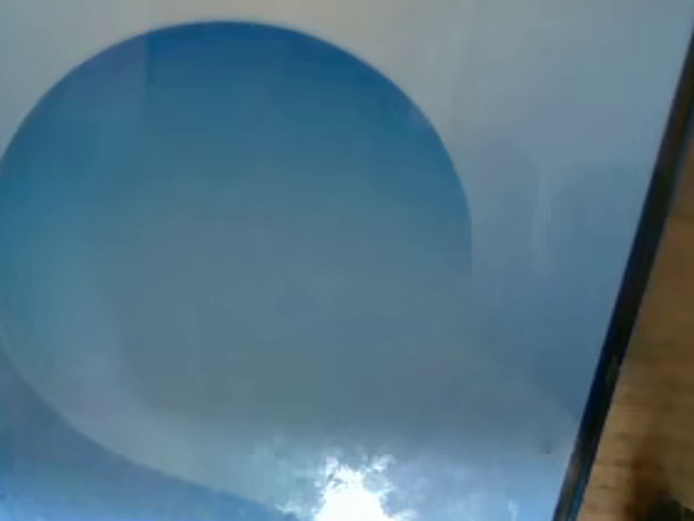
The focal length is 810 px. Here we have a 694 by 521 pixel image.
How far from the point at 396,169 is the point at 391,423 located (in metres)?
0.027

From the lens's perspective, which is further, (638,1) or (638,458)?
(638,458)

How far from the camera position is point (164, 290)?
0.075 m

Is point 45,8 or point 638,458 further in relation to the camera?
point 638,458

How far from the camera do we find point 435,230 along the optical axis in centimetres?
7.6

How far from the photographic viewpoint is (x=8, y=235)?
71mm

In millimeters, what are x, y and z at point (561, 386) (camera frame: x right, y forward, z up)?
(22, 85, -13)

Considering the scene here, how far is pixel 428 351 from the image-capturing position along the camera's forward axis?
81 mm

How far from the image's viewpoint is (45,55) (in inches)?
2.59

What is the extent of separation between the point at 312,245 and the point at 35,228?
26mm

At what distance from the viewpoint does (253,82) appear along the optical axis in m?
0.069

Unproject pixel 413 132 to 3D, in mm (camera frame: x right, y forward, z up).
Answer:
(6, 72, 11)

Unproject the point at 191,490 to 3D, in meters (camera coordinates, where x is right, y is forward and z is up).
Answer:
(-0.017, 0.083, -0.024)

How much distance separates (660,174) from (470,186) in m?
0.018

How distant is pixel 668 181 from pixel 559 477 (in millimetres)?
33

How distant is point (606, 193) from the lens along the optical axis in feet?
0.256

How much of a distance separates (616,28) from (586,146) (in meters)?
0.010

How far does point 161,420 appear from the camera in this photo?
0.263 ft

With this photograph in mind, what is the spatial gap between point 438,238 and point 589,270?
1.6 centimetres

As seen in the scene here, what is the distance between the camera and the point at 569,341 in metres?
0.084
